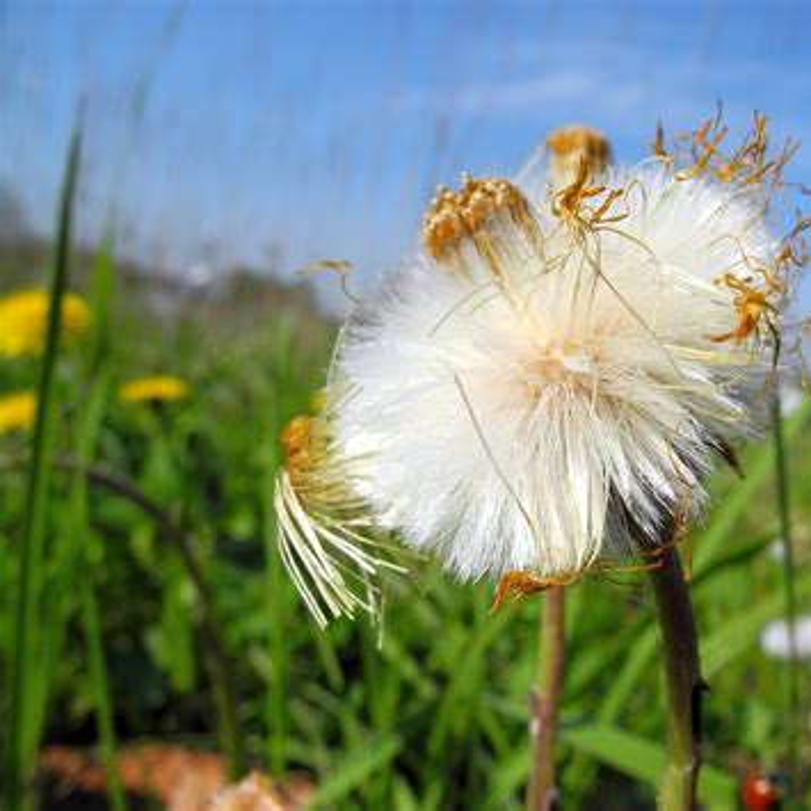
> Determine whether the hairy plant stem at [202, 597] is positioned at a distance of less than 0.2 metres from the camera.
No.
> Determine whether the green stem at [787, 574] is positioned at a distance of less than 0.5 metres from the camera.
Yes.
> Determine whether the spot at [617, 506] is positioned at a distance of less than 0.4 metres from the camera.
Yes.
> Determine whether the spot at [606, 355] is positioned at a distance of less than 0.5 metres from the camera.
Yes.
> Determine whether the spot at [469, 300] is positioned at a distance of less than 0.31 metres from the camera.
Yes.
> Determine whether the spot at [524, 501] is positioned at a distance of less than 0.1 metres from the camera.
No.
